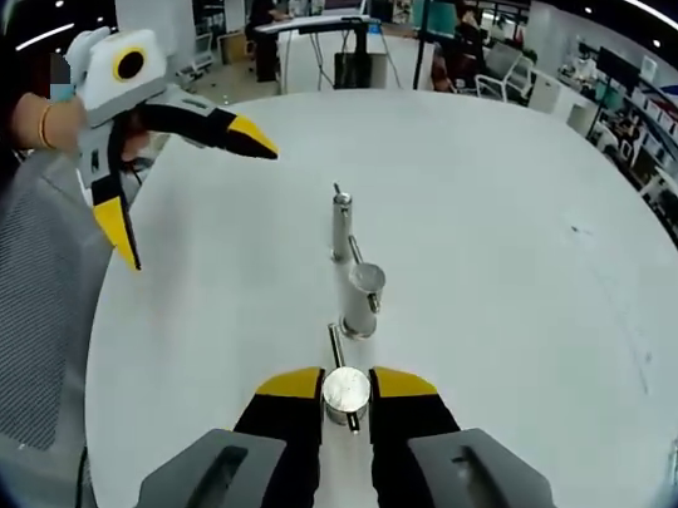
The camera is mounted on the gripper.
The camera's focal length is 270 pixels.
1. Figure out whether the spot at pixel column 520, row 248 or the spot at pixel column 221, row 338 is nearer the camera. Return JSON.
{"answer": "spot at pixel column 221, row 338"}
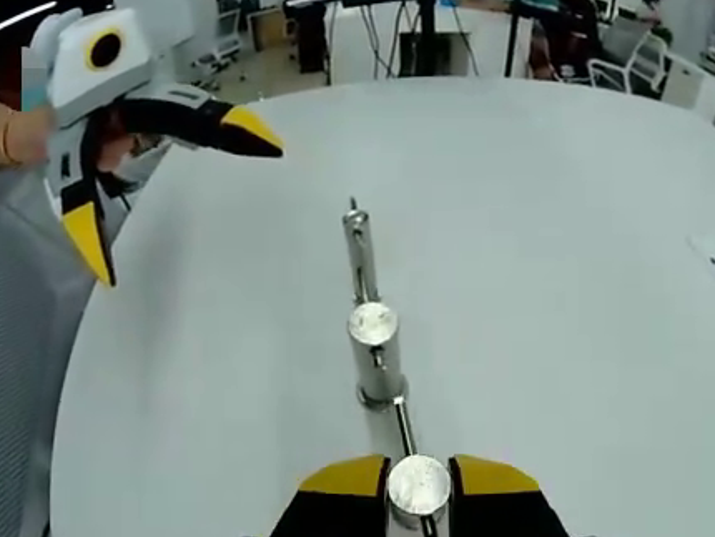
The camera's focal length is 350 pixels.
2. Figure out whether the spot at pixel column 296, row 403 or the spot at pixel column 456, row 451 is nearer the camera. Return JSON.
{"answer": "spot at pixel column 456, row 451"}
